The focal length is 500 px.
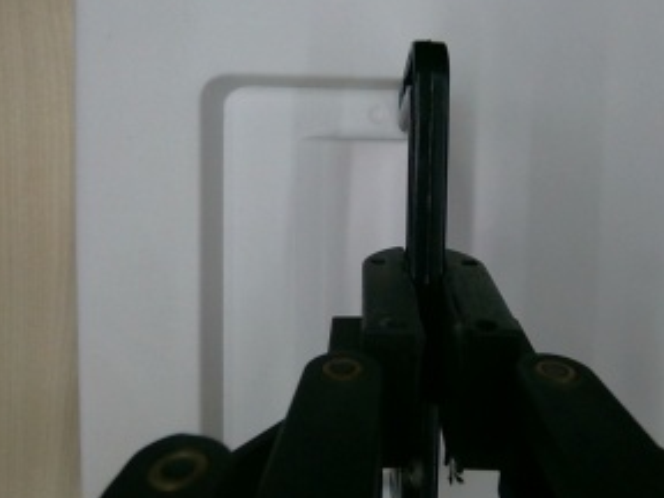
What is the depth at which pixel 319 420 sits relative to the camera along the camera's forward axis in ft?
0.201

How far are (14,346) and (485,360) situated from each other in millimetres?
308

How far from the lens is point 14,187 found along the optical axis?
0.297 meters

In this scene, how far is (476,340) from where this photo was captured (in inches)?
2.93

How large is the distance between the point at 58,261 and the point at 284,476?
0.952 ft

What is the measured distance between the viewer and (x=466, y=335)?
7.5 centimetres

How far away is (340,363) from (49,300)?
0.280m

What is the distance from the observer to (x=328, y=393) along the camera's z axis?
66 mm

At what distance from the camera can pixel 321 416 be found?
0.204 ft

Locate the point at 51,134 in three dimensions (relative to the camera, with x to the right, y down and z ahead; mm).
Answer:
(-159, -65, 297)

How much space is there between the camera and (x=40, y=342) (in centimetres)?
30.1

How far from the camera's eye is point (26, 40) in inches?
11.57

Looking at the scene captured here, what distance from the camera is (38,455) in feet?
0.996

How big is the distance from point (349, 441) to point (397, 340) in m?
0.022

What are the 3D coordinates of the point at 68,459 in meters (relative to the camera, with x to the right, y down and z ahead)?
(-0.155, 0.124, 0.305)

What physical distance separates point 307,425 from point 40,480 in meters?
0.317

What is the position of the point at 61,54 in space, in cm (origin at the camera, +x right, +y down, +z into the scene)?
(-15.3, -11.1, 29.5)
